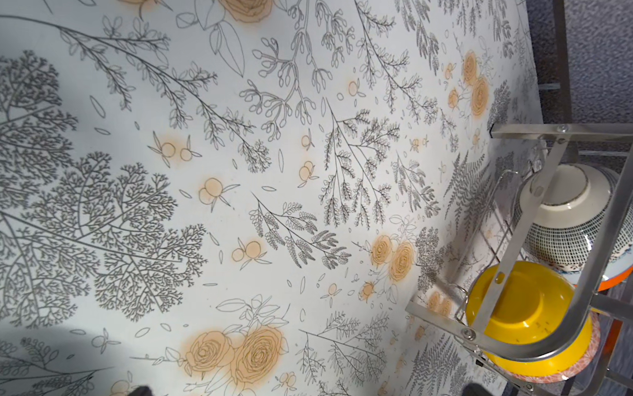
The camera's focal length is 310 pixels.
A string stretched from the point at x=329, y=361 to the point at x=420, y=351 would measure 17 cm.
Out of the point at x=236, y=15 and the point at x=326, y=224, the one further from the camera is the point at x=326, y=224.
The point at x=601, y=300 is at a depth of 25 cm.
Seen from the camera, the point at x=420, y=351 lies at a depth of 39 cm.
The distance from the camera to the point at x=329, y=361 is 28 cm.
